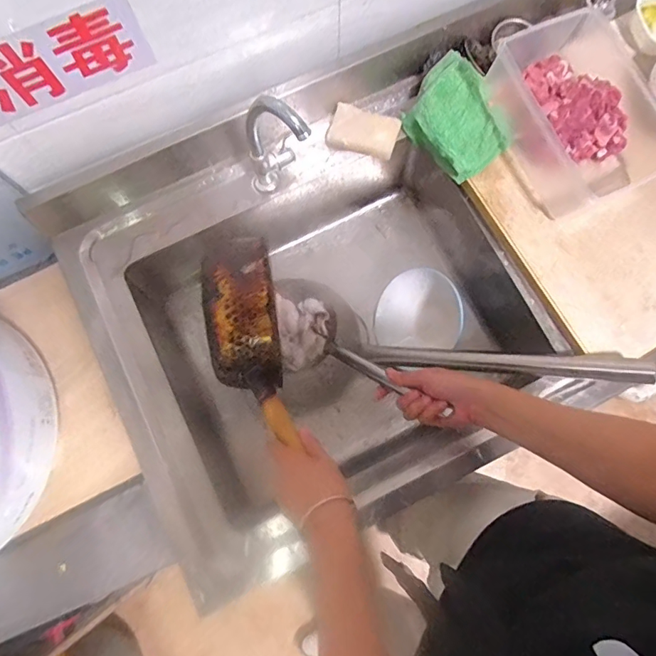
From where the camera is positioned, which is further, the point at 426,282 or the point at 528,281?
the point at 426,282

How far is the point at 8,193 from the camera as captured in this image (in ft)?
2.064

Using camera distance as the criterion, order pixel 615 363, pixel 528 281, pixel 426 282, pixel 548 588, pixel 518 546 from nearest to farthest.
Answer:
pixel 548 588, pixel 518 546, pixel 615 363, pixel 528 281, pixel 426 282

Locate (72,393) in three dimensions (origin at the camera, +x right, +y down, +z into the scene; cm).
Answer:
(-35.7, 9.2, 64.5)

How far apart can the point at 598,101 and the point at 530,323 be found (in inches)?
13.19

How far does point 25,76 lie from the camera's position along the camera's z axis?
1.742ft

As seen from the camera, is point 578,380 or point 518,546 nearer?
point 518,546

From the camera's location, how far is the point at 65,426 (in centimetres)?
63.5

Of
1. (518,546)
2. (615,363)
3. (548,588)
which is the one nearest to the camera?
(548,588)

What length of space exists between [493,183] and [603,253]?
186mm

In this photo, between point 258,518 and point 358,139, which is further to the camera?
point 358,139

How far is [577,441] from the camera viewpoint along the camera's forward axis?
0.455 m

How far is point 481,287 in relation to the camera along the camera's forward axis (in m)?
0.737

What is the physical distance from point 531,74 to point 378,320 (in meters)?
0.444

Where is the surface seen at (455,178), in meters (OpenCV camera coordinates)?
(0.187, -0.220, 0.682)

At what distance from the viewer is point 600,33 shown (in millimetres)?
668

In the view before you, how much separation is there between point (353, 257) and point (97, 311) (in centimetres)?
45.4

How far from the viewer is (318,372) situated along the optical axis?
2.566 ft

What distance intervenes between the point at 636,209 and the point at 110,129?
2.517 ft

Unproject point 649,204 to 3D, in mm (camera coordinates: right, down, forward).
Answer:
(467, -179, 676)

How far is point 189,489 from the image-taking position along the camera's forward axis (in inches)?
23.92

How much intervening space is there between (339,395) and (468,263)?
305 mm

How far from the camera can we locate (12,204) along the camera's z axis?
644mm
